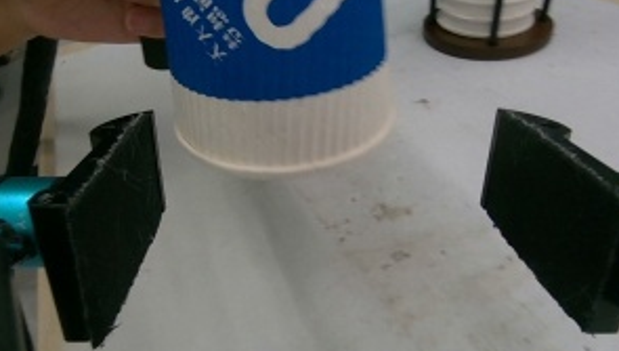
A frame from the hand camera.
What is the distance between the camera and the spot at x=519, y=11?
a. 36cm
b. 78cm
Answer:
a.
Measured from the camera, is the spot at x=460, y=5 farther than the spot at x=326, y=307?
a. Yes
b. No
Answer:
a.
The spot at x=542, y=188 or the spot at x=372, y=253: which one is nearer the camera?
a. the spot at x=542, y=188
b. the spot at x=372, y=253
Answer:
a.
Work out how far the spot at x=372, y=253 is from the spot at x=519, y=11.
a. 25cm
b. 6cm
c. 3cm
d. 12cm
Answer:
a.
